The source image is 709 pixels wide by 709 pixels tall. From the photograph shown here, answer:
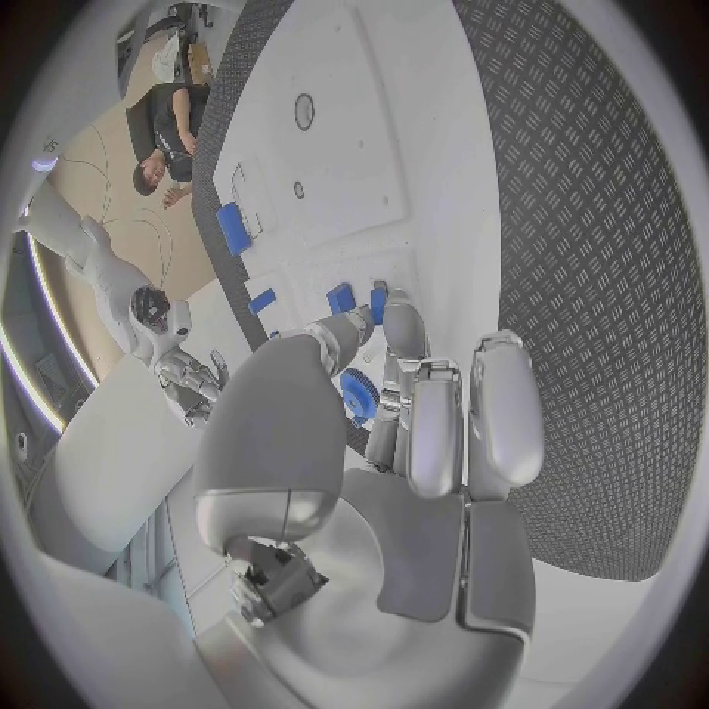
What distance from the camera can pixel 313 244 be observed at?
0.518 ft

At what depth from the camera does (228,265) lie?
0.395 meters

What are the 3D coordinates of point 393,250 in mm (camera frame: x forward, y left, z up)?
(121, -23, 55)

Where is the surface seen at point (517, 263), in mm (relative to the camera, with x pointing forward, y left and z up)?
(82, -85, 40)

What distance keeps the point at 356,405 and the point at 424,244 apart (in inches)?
6.47

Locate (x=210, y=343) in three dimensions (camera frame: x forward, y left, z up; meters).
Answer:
(1.120, 0.981, 0.074)

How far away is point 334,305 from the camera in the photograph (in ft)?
0.500

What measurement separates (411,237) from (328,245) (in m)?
0.076

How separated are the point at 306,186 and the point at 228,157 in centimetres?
19.1

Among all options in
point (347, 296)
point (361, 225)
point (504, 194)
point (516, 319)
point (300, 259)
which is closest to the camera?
point (504, 194)

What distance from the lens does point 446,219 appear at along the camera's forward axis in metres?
0.092

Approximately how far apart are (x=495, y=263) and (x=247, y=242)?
11.40 inches

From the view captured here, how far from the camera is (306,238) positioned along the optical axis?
160 mm

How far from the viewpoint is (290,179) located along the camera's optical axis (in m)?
0.137

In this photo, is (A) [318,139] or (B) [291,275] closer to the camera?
(A) [318,139]

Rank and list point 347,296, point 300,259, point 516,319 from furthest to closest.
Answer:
point 300,259 → point 347,296 → point 516,319

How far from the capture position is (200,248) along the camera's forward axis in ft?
3.266

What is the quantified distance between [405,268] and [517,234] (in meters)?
0.068

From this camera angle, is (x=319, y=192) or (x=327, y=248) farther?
(x=327, y=248)

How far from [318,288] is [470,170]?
156 millimetres

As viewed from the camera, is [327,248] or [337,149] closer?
[337,149]

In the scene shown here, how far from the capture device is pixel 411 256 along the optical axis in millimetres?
114

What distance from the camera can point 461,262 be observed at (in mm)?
98
